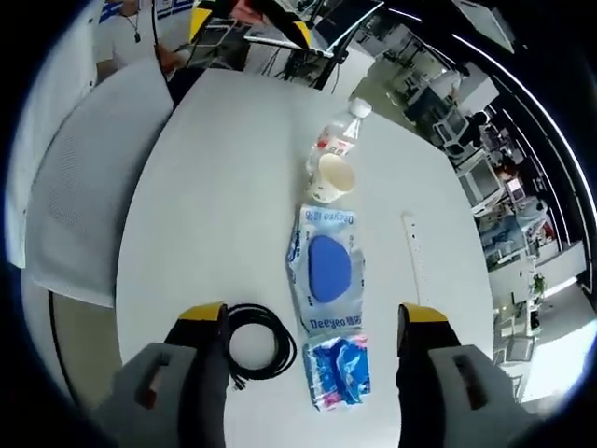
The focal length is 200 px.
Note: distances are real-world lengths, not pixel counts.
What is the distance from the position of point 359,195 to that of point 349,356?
325 millimetres

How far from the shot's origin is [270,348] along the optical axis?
23.0cm

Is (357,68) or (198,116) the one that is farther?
(357,68)

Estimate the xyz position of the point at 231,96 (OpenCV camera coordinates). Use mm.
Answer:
(-201, -313, 412)

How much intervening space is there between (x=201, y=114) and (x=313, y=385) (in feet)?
1.855

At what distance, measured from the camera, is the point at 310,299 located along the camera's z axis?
0.921 feet

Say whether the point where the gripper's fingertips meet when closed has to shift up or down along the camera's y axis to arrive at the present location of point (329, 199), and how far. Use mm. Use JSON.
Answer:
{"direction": "up", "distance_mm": 85}

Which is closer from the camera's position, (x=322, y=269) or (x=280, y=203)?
(x=322, y=269)

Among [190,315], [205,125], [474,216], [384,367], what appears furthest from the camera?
[474,216]

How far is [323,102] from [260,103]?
0.218 meters

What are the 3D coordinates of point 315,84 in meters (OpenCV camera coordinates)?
(0.026, -0.544, 0.674)

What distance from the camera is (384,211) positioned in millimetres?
439

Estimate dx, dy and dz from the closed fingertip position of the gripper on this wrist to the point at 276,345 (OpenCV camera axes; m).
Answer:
(-0.058, 0.129, 0.108)

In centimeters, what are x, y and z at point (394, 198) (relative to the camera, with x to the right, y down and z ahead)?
(22.0, -4.9, 47.7)

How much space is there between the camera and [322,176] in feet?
0.975

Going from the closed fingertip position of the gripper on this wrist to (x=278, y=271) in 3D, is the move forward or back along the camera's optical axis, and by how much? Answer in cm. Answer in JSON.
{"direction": "forward", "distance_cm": 16.1}

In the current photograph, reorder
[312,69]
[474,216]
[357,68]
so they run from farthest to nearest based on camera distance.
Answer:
[312,69] > [474,216] > [357,68]

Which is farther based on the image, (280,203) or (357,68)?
(357,68)

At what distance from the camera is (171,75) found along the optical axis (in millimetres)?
588

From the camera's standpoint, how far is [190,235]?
0.837 ft

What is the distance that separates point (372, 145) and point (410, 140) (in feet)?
1.022

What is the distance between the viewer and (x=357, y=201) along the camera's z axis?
0.416 metres

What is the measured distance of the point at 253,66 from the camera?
1.426 metres

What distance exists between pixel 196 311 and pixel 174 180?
0.278 meters

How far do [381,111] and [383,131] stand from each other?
7.950ft

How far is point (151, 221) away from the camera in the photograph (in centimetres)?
23.3

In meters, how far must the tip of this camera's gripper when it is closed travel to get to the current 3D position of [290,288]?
0.171
